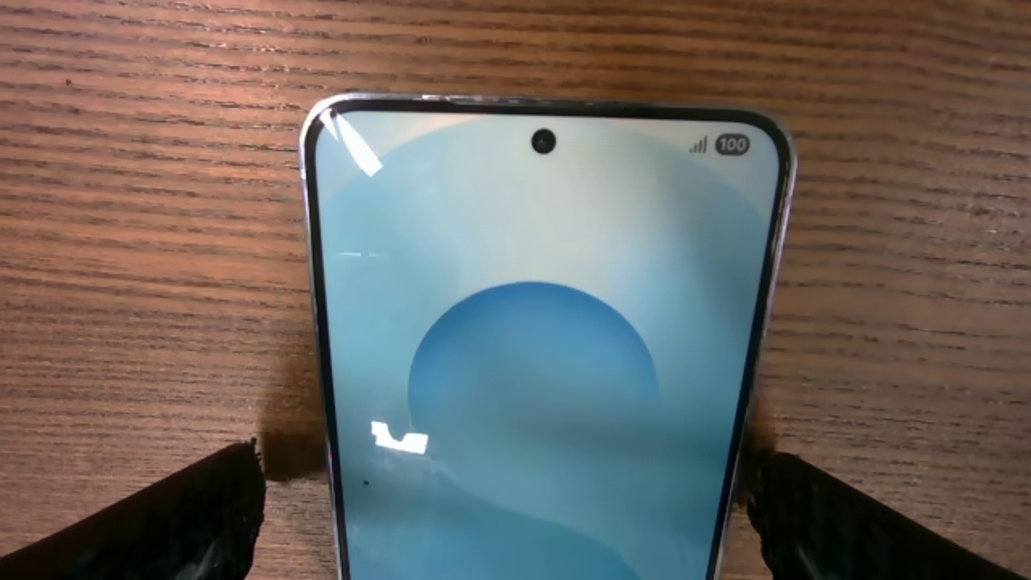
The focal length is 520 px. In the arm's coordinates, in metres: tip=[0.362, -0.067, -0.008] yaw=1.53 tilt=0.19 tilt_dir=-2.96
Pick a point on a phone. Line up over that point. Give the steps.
Phone: at (545, 234)
Going straight down, the gripper lands at: (511, 476)
Offset right in the image ≈ 0.004 m
Offset up in the image ≈ 0.045 m
Image right, in the arm's axes = (cos(yaw), sin(yaw)) = (cos(1.53), sin(1.53)) = (0.041, 0.999)
Image up, in the arm's axes = (-sin(yaw), cos(yaw)) = (-0.999, 0.041)
Move = offset right × image right + offset up × image up = 0.004 × (0.041, 0.999) + 0.045 × (-0.999, 0.041) = (-0.045, 0.006) m
Goal = tip + move = (0.362, -0.067) + (-0.045, 0.006) = (0.317, -0.061) m
Distance to move = √((-0.045)² + 0.006²) = 0.045 m
Lined up already (within 0.02 m)? 0.045 ≥ 0.02, so no
